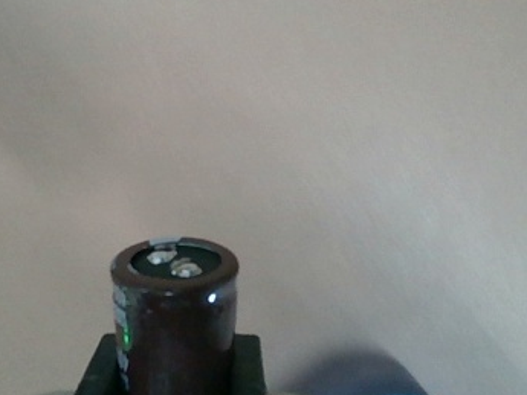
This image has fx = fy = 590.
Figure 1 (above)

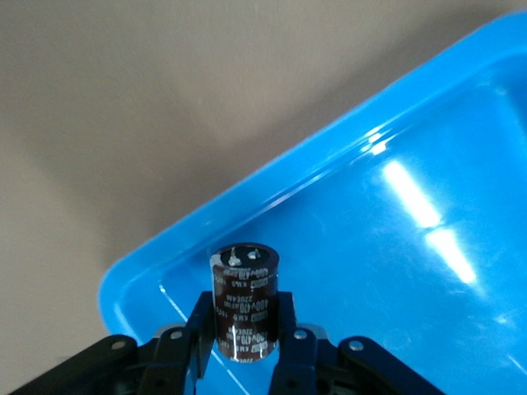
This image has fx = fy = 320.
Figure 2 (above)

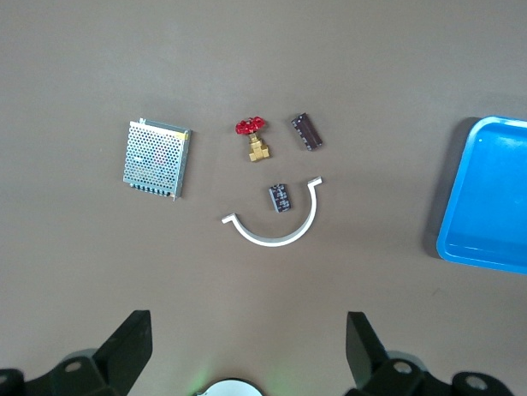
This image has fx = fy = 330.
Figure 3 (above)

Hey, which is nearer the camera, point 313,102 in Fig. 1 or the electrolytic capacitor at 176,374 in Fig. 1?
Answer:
The electrolytic capacitor at 176,374 in Fig. 1
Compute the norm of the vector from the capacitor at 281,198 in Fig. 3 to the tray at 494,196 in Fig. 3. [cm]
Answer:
Roughly 39.1 centimetres
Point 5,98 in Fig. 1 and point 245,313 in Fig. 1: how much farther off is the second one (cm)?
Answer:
Roughly 4.6 centimetres
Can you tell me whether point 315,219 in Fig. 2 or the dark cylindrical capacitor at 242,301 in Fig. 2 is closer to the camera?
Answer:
The dark cylindrical capacitor at 242,301 in Fig. 2
